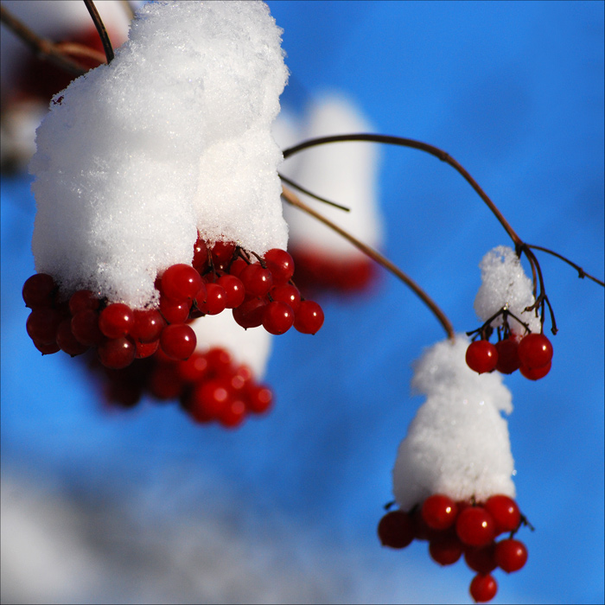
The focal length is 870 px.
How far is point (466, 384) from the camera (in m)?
0.23
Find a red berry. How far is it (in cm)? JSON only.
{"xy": [475, 526], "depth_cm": 20.0}
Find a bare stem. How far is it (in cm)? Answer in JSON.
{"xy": [375, 257], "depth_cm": 21.6}
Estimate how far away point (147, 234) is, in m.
0.15
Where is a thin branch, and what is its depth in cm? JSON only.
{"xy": [417, 147], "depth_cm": 19.4}
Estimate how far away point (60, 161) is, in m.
0.16
